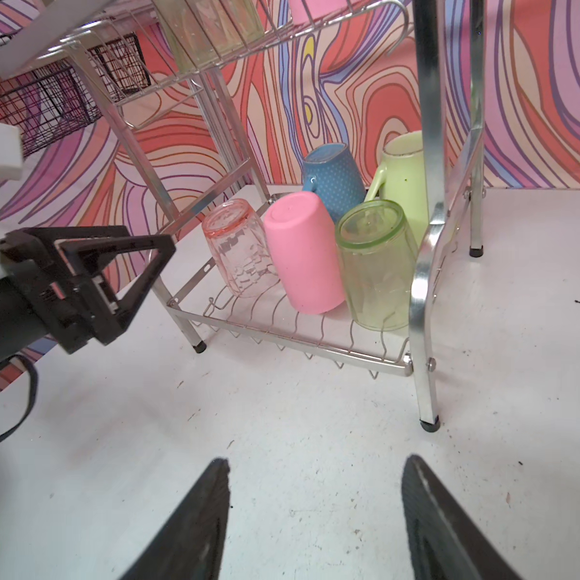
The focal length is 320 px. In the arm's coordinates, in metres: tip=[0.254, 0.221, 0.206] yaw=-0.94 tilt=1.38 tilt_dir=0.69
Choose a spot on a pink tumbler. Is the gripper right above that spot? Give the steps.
Pink tumbler: at (297, 222)
Spot straight below the gripper: below the image
Error right in the image ≈ -0.018 m
Error up in the image ≈ 0.220 m
Image right, in the arm's axes = (cos(yaw), sin(yaw)) = (cos(-0.94), sin(-0.94)) = (0.590, -0.808)
Image up, in the arm's axes = (-sin(yaw), cos(yaw)) = (0.808, 0.590)
Move = error right · image right + error up · image up = -0.018 · (0.590, -0.808) + 0.220 · (0.808, 0.590) = (0.167, 0.144) m
Target = tip + move = (0.254, 0.221) + (0.167, 0.144) = (0.421, 0.365) m
Length of the move = √(0.167² + 0.144²) = 0.221 m
Lined up (within 0.02 m)? 0.221 ≥ 0.02, so no
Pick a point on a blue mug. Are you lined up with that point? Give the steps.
Blue mug: at (333, 180)
Spot straight below the gripper: below the image
Error right in the image ≈ 0.019 m
Error up in the image ≈ 0.321 m
Image right, in the arm's axes = (cos(yaw), sin(yaw)) = (cos(-0.94), sin(-0.94)) = (0.590, -0.808)
Image up, in the arm's axes = (-sin(yaw), cos(yaw)) = (0.808, 0.590)
Move = error right · image right + error up · image up = 0.019 · (0.590, -0.808) + 0.321 · (0.808, 0.590) = (0.271, 0.174) m
Target = tip + move = (0.254, 0.221) + (0.271, 0.174) = (0.525, 0.395) m
Length of the move = √(0.271² + 0.174²) = 0.322 m
Lined up (within 0.02 m)? 0.322 ≥ 0.02, so no
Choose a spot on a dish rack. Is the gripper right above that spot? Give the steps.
Dish rack: at (43, 35)
Spot straight below the gripper: below the image
Error right in the image ≈ -0.122 m
Error up in the image ≈ 0.196 m
Image right, in the arm's axes = (cos(yaw), sin(yaw)) = (cos(-0.94), sin(-0.94)) = (0.590, -0.808)
Image up, in the arm's axes = (-sin(yaw), cos(yaw)) = (0.808, 0.590)
Move = error right · image right + error up · image up = -0.122 · (0.590, -0.808) + 0.196 · (0.808, 0.590) = (0.086, 0.214) m
Target = tip + move = (0.254, 0.221) + (0.086, 0.214) = (0.340, 0.435) m
Length of the move = √(0.086² + 0.214²) = 0.231 m
Lined up (within 0.02 m)? 0.231 ≥ 0.02, so no
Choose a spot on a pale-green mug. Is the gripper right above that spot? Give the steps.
Pale-green mug: at (398, 184)
Spot straight below the gripper: below the image
Error right in the image ≈ 0.082 m
Error up in the image ≈ 0.275 m
Image right, in the arm's axes = (cos(yaw), sin(yaw)) = (cos(-0.94), sin(-0.94)) = (0.590, -0.808)
Image up, in the arm's axes = (-sin(yaw), cos(yaw)) = (0.808, 0.590)
Move = error right · image right + error up · image up = 0.082 · (0.590, -0.808) + 0.275 · (0.808, 0.590) = (0.271, 0.096) m
Target = tip + move = (0.254, 0.221) + (0.271, 0.096) = (0.525, 0.317) m
Length of the move = √(0.271² + 0.096²) = 0.288 m
Lined up (within 0.02 m)? 0.288 ≥ 0.02, so no
